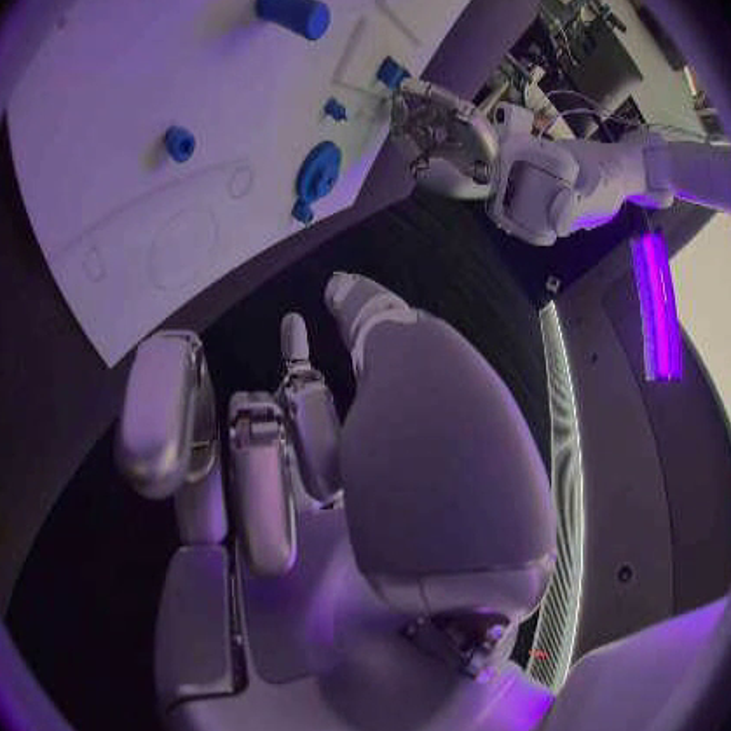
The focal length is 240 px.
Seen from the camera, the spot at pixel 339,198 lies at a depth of 32.6 centimetres.
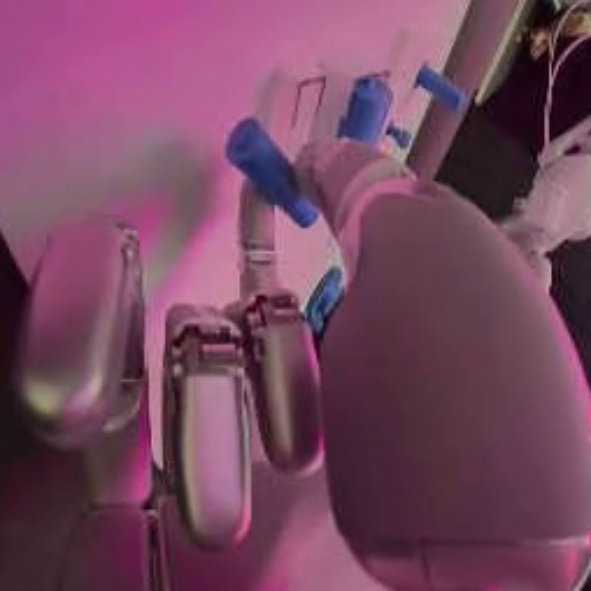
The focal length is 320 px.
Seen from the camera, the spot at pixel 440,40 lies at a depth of 23.6 centimetres.
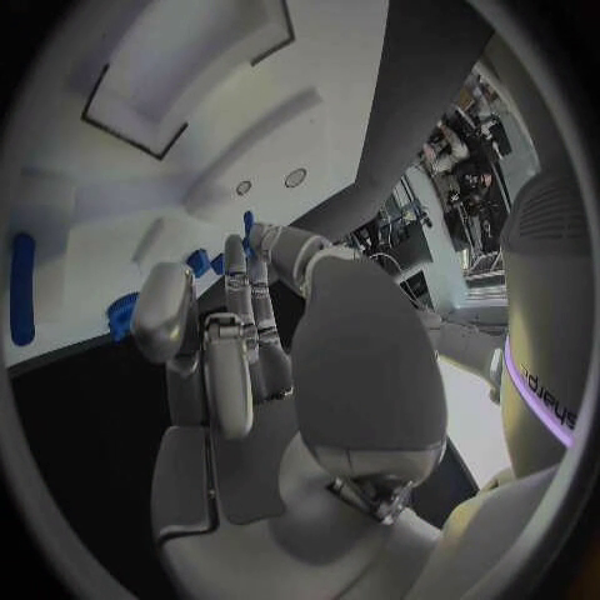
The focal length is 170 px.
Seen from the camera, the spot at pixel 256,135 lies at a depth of 8.2 centimetres.
